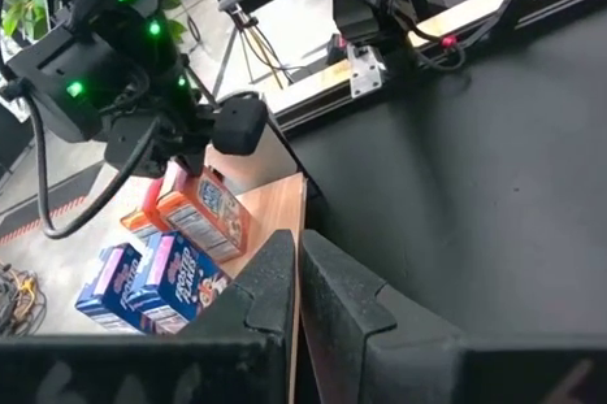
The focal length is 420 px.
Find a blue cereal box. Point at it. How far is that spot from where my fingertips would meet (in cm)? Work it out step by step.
Where the fingertips would meet: at (296, 247), depth ≈ 11.0 cm
Blue cereal box: at (182, 281), depth ≈ 39.9 cm
Forward = object depth - fingertip depth = 39.9 - 11.0 = 28.9 cm
Right of the fingertips ≈ -8.1 cm
Down from the fingertips ≈ 8.3 cm
Total distance = sqrt(forward^2 + right^2 + down^2) = sqrt(28.9^2 + (-8.1)^2 + 8.3^2) = 31.1 cm
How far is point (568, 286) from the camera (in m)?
0.34
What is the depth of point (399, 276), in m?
0.44
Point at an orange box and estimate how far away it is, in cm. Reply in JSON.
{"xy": [203, 211], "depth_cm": 48.0}
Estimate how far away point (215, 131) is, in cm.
39.3
